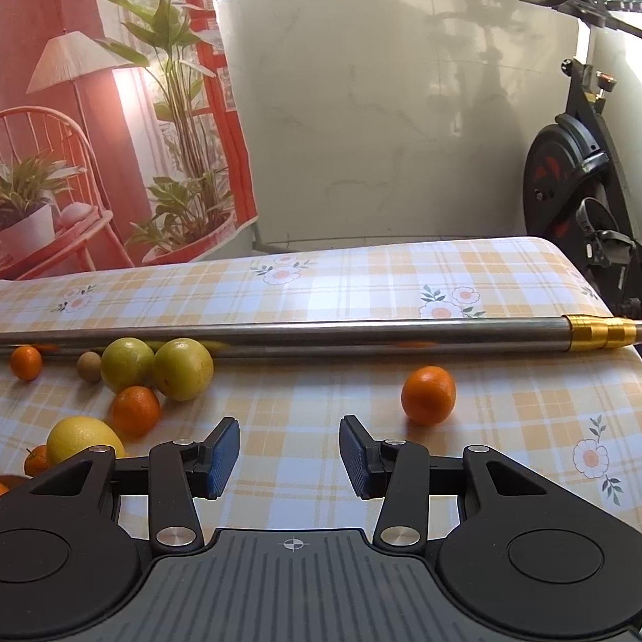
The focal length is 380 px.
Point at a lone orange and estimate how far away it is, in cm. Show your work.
Position in the image: (428, 395)
Edges: (428, 365), (428, 427)
Apparent size = 427 − 365 = 62 px
Real size ≈ 3.9 cm
Depth = focal length × real size ÷ apparent size = 380 × 3.9 ÷ 62 = 23.9 cm
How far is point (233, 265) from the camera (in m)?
0.438
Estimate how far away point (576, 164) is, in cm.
68.5
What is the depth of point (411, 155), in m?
1.169
